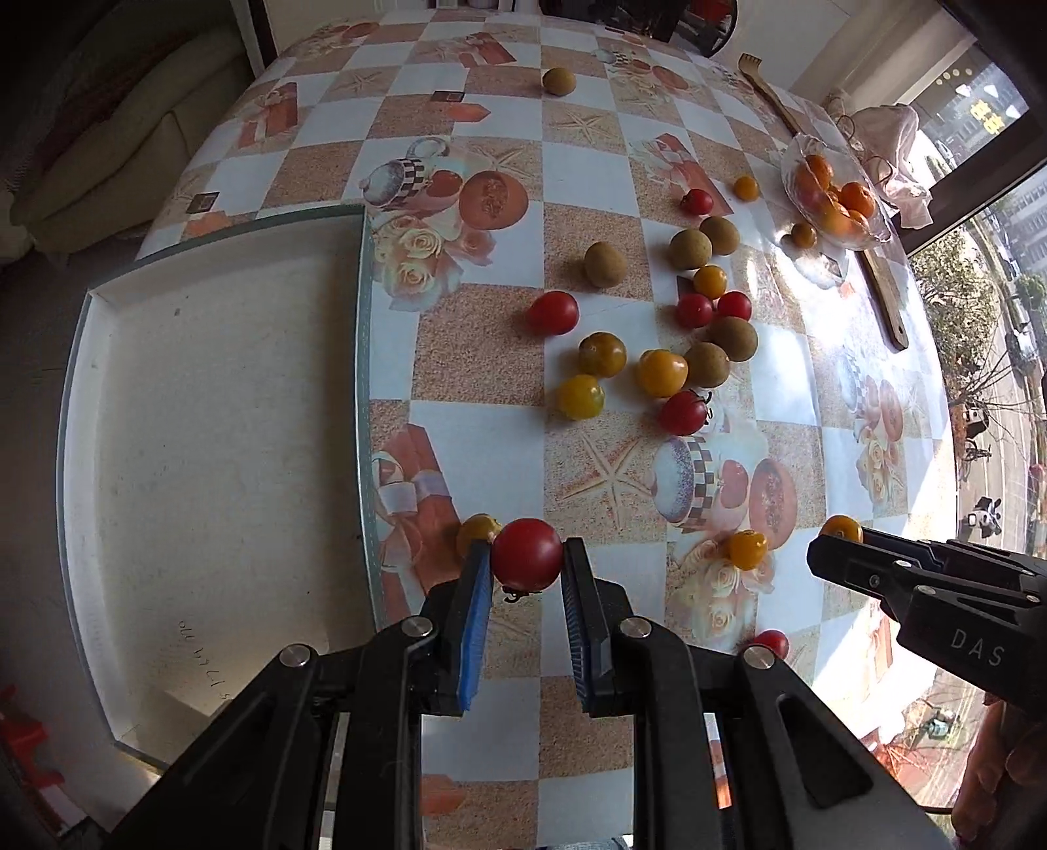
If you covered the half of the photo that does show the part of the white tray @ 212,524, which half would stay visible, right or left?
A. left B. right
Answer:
B. right
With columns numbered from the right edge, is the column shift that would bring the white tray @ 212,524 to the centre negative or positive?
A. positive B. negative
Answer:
B. negative
